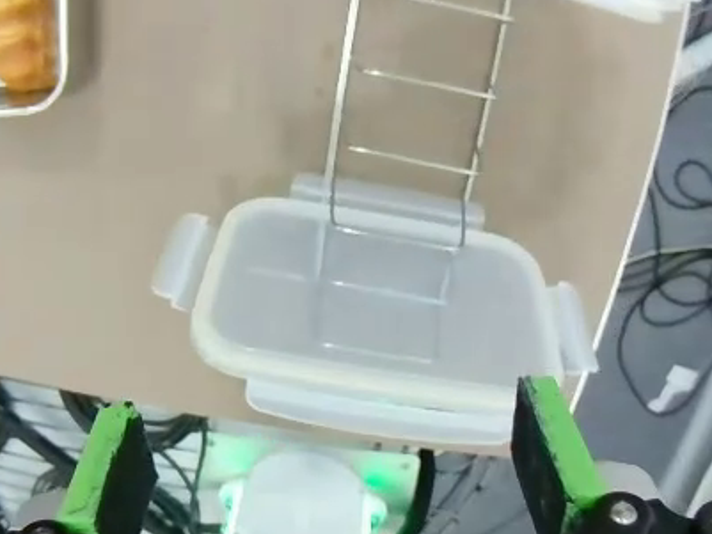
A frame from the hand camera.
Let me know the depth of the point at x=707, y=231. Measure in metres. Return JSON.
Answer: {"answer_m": 1.397}
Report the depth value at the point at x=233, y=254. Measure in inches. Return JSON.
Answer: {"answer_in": 14.1}
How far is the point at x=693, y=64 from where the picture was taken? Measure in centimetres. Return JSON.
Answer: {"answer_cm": 126.6}
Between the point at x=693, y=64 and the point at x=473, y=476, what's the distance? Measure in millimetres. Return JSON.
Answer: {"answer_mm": 1150}
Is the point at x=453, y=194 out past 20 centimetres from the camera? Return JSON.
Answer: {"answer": true}
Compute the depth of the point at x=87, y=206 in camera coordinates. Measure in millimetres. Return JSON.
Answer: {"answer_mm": 425}
